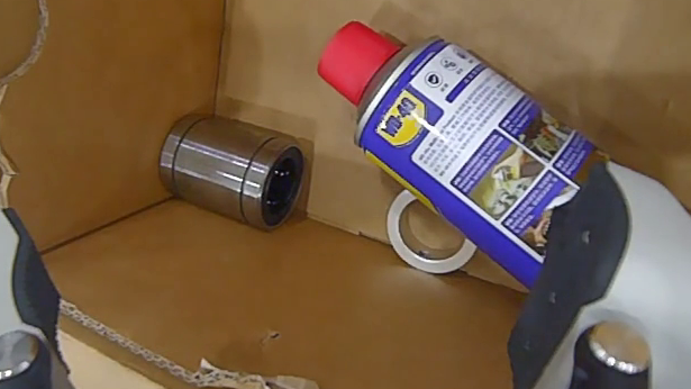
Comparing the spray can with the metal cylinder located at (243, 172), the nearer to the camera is the spray can.
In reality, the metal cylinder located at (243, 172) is 5.3 cm wide.
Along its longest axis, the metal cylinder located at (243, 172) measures 8.1 cm.
